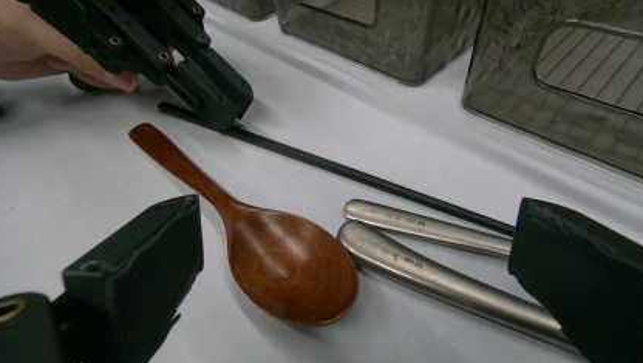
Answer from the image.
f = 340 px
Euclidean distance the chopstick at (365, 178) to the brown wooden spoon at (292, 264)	69 millimeters
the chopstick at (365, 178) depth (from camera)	175 millimeters
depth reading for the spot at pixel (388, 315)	129 millimeters
